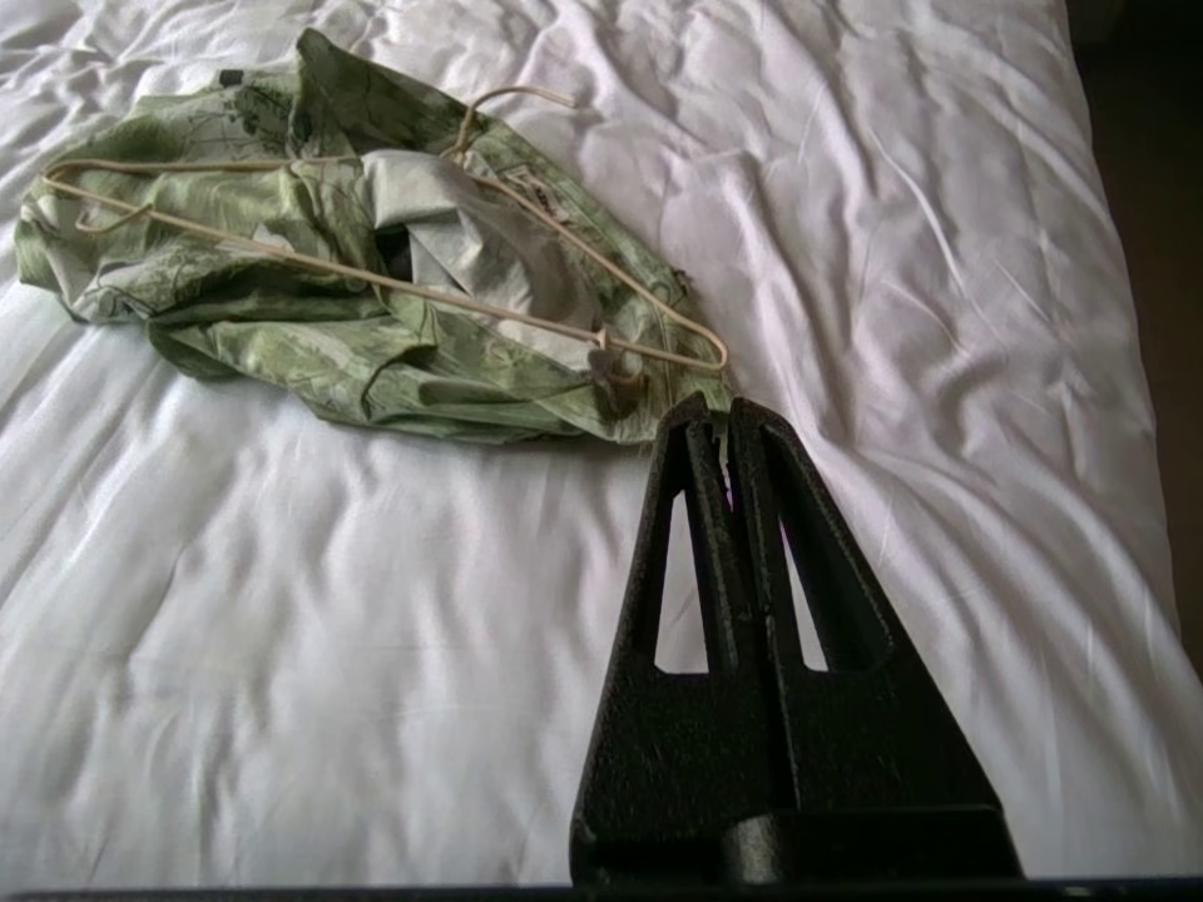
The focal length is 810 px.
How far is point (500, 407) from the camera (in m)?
0.41
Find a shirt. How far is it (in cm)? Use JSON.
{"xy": [332, 338], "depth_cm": 42.0}
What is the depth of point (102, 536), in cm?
39.5
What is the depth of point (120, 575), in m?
0.38
